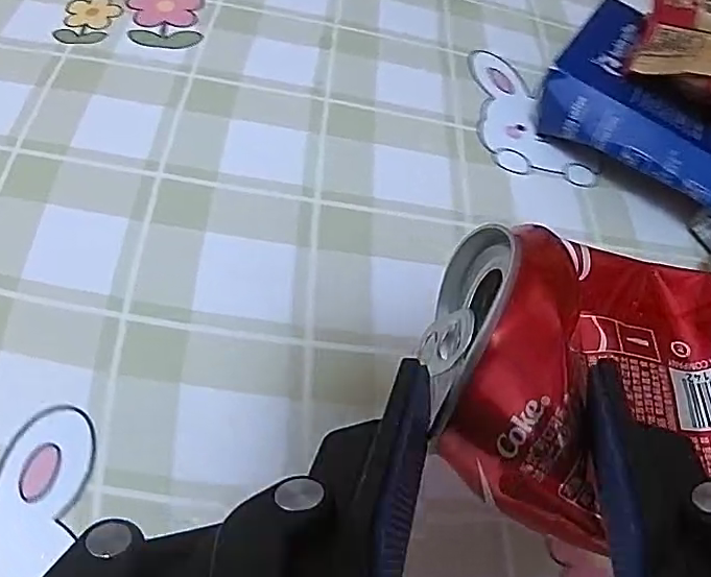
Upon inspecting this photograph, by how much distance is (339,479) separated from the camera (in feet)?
0.301

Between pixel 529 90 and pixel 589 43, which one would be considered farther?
pixel 529 90

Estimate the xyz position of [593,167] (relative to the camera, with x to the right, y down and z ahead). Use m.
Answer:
(0.123, -0.062, 0.313)

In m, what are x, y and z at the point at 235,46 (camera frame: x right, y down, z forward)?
(-0.063, -0.116, 0.299)

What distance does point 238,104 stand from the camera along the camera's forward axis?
0.279 m

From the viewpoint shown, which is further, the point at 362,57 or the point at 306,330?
the point at 362,57

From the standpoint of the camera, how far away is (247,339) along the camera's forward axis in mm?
222

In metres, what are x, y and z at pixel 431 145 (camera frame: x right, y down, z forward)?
(0.035, -0.067, 0.294)

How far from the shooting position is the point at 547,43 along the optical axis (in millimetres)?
370

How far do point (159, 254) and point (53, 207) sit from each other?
4.9cm

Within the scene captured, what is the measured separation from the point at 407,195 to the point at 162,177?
104mm

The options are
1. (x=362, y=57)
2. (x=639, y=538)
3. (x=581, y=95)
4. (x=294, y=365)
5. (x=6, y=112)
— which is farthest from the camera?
(x=362, y=57)

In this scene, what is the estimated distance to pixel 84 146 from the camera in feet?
0.813

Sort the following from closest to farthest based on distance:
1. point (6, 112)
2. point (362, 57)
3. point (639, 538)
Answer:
1. point (639, 538)
2. point (6, 112)
3. point (362, 57)

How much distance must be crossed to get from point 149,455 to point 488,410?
124 millimetres

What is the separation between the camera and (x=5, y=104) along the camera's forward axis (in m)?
0.248

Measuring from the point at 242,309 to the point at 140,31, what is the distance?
161 millimetres

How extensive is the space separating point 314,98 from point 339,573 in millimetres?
252

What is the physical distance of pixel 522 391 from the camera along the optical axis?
0.368 ft

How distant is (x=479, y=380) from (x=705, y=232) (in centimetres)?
23.9

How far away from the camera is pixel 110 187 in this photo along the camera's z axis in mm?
241

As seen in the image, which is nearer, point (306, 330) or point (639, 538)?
point (639, 538)

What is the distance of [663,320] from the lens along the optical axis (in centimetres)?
12.8
